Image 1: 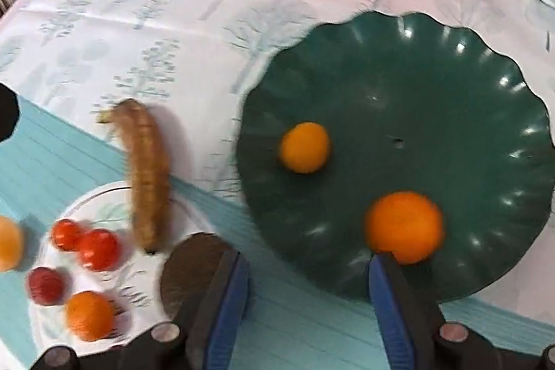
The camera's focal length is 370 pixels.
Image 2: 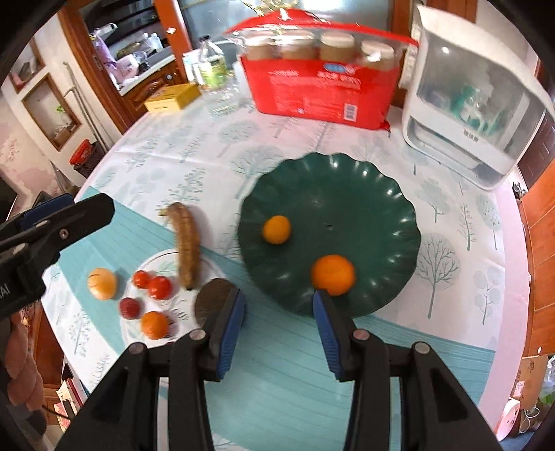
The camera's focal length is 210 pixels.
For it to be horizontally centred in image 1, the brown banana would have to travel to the right.
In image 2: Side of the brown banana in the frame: left.
